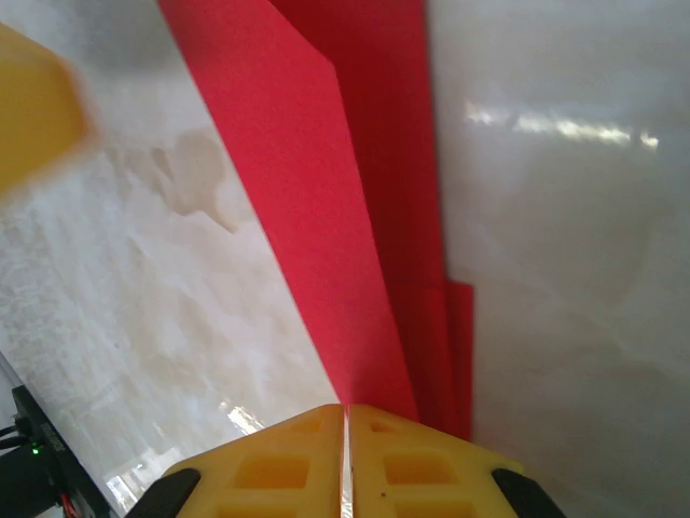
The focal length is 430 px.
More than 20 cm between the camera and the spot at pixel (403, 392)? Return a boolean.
False

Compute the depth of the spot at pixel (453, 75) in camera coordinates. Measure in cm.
Around 6.7 cm.

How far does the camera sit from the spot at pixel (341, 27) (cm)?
Around 6.7 cm.

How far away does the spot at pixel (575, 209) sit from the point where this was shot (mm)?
Around 61 mm.

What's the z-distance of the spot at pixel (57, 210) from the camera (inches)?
Around 8.2 in.

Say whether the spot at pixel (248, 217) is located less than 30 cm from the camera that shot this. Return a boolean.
True

